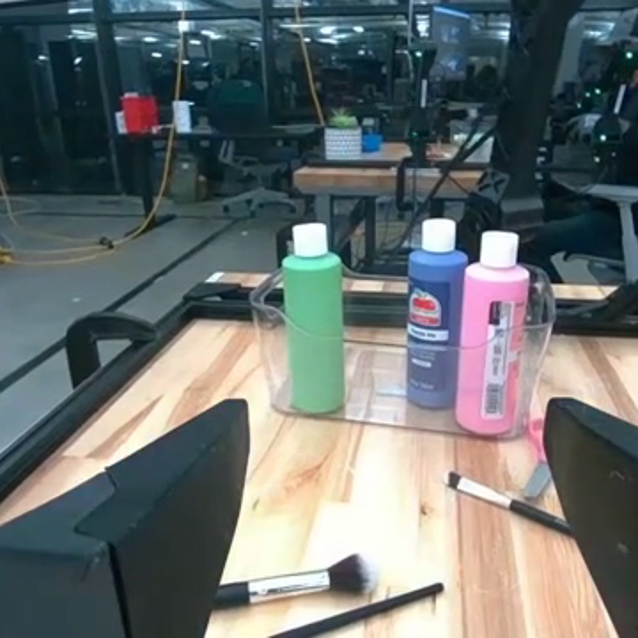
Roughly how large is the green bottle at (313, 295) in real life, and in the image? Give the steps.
Physical size ~ 16.7 cm
Edge pixels: (310, 223), (319, 413)
Size in pixels = sqrt((319 - 310)**2 + (413 - 223)**2) = 190 px
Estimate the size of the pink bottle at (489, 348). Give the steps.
Physical size ~ 16.8 cm
Edge pixels: (481, 435), (502, 232)
Size in pixels = sqrt((502 - 481)**2 + (435 - 232)**2) = 204 px
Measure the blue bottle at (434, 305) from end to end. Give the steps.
Physical size ~ 15.6 cm
Edge pixels: (425, 405), (442, 218)
Size in pixels = sqrt((442 - 425)**2 + (405 - 218)**2) = 188 px
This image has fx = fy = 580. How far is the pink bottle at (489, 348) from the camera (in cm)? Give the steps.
Depth = focal length * physical size / size in pixels = 580 * 16.8 / 204 = 47.8 cm
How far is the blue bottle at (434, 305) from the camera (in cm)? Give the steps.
Depth = focal length * physical size / size in pixels = 580 * 15.6 / 188 = 48.1 cm
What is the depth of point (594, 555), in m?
0.090
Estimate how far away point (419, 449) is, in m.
0.468
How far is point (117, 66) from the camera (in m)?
4.456
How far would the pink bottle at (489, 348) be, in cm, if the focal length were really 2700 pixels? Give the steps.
Depth = focal length * physical size / size in pixels = 2700 * 16.8 / 204 = 222.4 cm
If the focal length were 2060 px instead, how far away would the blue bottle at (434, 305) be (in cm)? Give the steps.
Depth = focal length * physical size / size in pixels = 2060 * 15.6 / 188 = 170.9 cm
